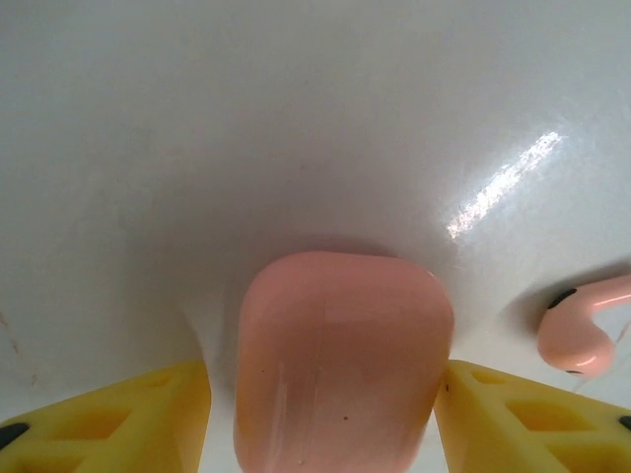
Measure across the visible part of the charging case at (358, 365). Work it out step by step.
True size ≈ 4.1 cm
Edges: (239, 359), (442, 370)
Apparent size = √((442 - 239)² + (370 - 359)²) = 203 px
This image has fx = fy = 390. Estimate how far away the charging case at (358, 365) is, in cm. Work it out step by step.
Depth = focal length × true size / apparent size = 390 × 4.1 / 203 = 7.9 cm
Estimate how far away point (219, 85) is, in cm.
7.1
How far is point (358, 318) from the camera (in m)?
0.07
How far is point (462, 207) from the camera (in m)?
0.09
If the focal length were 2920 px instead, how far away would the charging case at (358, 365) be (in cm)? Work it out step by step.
Depth = focal length × true size / apparent size = 2920 × 4.1 / 203 = 59.0 cm
